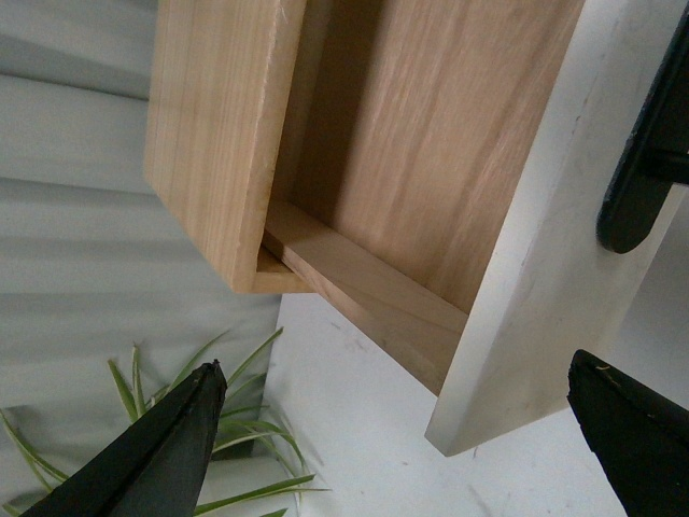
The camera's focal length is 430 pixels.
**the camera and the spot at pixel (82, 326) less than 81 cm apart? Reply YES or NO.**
YES

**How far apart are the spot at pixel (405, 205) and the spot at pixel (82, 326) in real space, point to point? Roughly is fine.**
Looks like 43 cm.

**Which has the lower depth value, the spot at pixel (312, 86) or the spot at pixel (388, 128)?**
the spot at pixel (388, 128)

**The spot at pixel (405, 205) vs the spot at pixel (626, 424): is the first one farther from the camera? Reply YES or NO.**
YES

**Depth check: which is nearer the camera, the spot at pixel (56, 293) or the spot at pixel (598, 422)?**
The spot at pixel (598, 422), it seems.

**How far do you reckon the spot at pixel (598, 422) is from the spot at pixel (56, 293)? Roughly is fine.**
Approximately 51 cm.

